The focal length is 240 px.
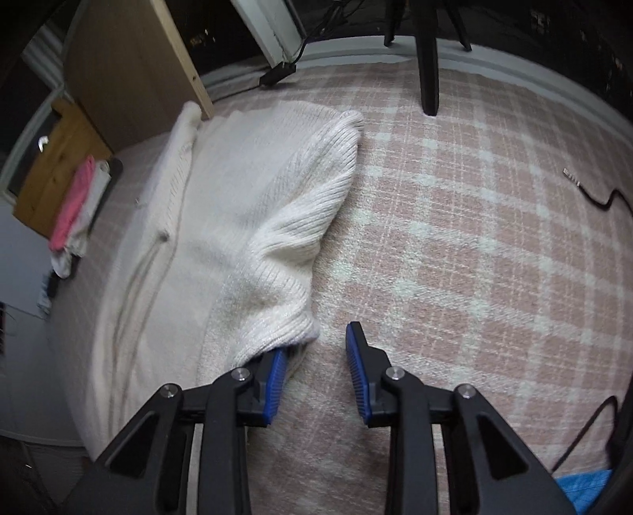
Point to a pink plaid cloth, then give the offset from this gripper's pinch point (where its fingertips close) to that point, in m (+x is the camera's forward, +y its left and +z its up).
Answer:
[455, 238], offset (0.005, -0.088, 0.052)

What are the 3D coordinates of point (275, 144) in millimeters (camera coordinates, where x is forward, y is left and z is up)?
(213, 36, 115)

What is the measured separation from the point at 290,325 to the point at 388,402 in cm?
5.5

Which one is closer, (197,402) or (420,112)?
(197,402)

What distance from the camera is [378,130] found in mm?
185

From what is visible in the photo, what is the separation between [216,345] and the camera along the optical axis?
0.433 ft

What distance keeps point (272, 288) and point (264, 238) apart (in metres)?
0.029

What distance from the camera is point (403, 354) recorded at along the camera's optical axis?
0.397 feet

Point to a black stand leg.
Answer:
[429, 71]

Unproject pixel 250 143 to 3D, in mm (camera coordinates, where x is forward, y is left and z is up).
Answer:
(228, 66, 126)

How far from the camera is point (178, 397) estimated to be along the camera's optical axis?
0.203 feet

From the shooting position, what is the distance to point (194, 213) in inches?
8.44

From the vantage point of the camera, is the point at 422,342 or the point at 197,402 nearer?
the point at 197,402

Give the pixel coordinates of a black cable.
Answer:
[603,206]

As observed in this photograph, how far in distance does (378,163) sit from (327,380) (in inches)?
6.13

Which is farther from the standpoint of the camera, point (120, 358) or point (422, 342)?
point (120, 358)

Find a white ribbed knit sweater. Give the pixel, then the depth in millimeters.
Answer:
(222, 222), 195 millimeters

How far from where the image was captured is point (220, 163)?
0.761ft

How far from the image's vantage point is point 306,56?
28.4 cm

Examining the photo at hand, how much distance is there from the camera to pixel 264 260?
0.405ft

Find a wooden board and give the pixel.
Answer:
[131,67]
